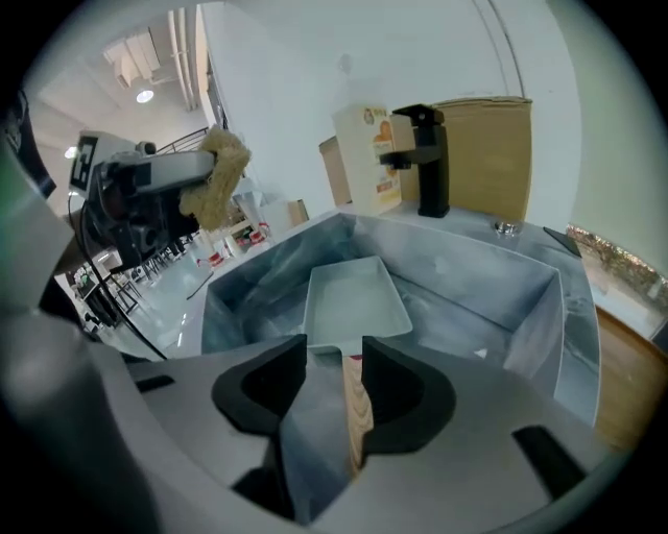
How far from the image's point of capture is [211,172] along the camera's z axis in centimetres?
9.7

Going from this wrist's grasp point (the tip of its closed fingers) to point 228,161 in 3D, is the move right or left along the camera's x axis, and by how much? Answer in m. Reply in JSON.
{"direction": "left", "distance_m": 0.075}

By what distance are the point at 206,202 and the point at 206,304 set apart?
0.186m

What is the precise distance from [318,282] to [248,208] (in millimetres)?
1031

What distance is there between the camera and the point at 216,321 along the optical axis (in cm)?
21.1

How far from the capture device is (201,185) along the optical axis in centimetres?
9.9

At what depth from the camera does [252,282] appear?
0.310 meters

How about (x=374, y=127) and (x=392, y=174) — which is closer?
(x=374, y=127)

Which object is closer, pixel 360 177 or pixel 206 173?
pixel 206 173

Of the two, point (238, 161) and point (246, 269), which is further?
point (246, 269)

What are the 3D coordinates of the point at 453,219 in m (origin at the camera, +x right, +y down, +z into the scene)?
(0.199, -0.072, 0.224)

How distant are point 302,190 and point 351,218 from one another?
609 mm

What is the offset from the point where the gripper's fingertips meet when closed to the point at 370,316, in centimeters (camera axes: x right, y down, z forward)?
(7.0, 4.4, 16.3)

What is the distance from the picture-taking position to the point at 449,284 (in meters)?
0.234

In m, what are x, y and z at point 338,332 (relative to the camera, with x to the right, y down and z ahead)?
(0.007, 0.120, 0.258)

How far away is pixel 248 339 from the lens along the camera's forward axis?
0.899 ft

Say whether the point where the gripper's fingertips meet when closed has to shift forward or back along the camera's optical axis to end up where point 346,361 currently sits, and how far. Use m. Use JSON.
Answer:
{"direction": "forward", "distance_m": 0.068}

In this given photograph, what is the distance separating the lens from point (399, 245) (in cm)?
28.8

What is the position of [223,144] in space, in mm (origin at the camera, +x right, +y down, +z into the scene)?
(-91, -97, 95)

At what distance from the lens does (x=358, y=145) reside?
0.770 feet

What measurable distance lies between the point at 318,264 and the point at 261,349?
0.335m

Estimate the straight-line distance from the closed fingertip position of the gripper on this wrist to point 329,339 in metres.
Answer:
0.163

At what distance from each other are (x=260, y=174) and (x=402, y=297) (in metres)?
1.609

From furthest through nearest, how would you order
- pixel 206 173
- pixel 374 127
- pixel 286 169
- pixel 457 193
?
pixel 286 169
pixel 457 193
pixel 374 127
pixel 206 173

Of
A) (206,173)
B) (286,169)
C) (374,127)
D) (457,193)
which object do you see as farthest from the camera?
(286,169)

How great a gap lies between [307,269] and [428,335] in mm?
288

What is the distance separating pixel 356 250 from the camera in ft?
1.373
